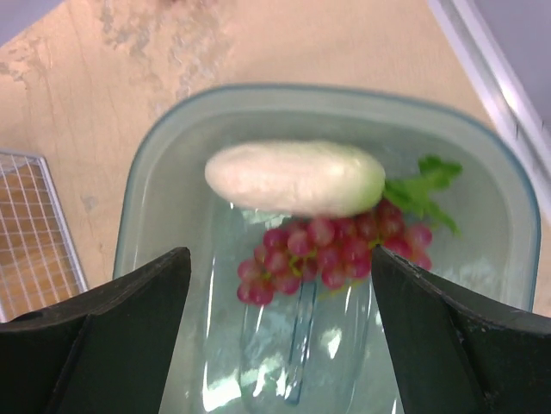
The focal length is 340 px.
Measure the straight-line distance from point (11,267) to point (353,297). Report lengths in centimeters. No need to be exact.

32 cm

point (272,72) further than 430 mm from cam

no

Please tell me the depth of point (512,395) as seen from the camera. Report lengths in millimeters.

62 mm

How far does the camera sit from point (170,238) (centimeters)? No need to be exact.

25 cm

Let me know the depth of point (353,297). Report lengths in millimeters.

275 mm

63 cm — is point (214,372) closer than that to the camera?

yes

